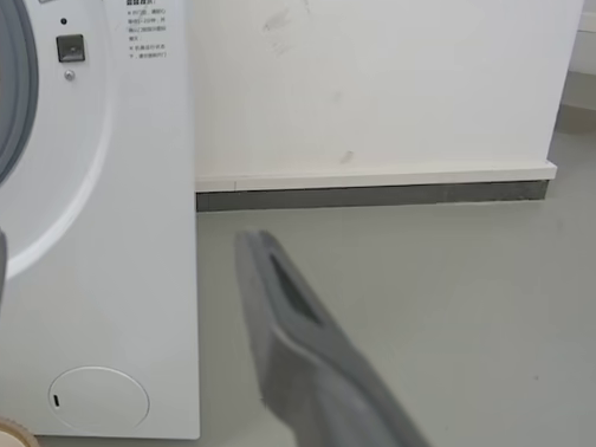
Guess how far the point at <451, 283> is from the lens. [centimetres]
104.1 cm
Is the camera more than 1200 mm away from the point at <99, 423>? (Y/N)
N
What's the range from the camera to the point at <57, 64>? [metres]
0.453 m
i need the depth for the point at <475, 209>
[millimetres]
1253 mm
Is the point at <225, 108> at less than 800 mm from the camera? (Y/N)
N
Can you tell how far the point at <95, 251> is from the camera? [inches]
20.7 in
